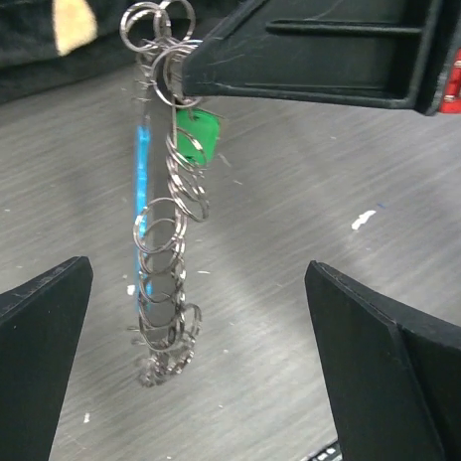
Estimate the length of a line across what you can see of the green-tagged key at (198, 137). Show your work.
Actual size ≈ 2.5 cm
Endpoints: (198, 109), (198, 164)
Size in the image = 164 − 109 = 55 px
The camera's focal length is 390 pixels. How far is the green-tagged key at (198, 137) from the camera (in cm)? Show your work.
Distance from the camera = focal length × actual size ÷ size in the image = 390 × 2.5 ÷ 55 = 17.7 cm
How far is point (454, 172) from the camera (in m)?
0.42
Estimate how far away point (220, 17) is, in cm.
31.5
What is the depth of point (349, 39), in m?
0.13
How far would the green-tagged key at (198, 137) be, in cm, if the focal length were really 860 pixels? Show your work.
Distance from the camera = focal length × actual size ÷ size in the image = 860 × 2.5 ÷ 55 = 39.1 cm
